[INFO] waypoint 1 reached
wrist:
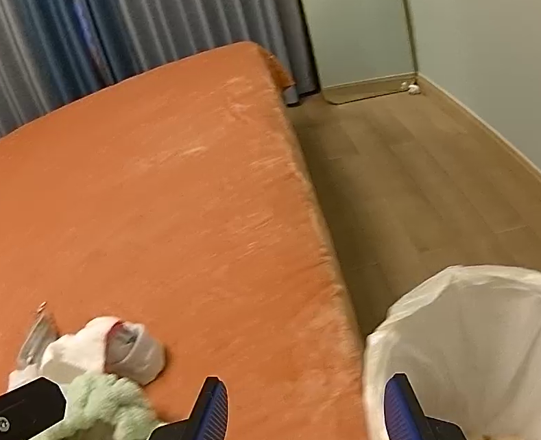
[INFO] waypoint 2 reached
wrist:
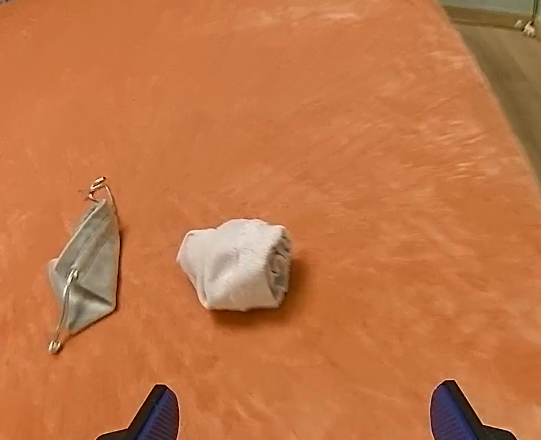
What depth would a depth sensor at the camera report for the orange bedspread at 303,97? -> 41.7cm
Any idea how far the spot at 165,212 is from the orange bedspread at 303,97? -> 18.2cm
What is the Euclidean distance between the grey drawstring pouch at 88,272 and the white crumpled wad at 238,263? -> 12.3cm
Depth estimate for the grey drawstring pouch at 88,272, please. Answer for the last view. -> 28.7cm
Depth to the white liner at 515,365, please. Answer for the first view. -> 39.7cm
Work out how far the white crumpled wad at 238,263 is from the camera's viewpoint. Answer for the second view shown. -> 23.9cm
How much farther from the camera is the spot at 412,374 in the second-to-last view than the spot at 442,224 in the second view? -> 9.0cm
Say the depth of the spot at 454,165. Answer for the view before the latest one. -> 141.2cm
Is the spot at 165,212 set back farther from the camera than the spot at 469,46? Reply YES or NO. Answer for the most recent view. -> NO
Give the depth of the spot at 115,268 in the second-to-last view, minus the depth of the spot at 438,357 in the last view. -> 34.2cm
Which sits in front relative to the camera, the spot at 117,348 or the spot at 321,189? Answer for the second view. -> the spot at 117,348
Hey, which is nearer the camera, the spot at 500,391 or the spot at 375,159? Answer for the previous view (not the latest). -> the spot at 500,391
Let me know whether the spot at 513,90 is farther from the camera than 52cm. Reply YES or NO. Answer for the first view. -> YES
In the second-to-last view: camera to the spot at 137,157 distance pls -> 85.4cm
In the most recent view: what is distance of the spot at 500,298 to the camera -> 24.6cm
